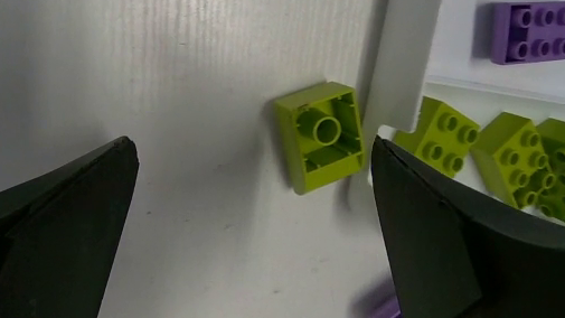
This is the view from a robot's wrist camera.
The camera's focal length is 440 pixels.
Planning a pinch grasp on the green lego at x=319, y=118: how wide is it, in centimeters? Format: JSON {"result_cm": 3.6}
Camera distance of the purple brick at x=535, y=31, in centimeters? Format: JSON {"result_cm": 22.6}
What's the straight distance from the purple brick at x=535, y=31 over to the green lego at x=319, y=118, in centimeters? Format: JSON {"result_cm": 13.0}
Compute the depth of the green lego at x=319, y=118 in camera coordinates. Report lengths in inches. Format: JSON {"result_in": 7.5}
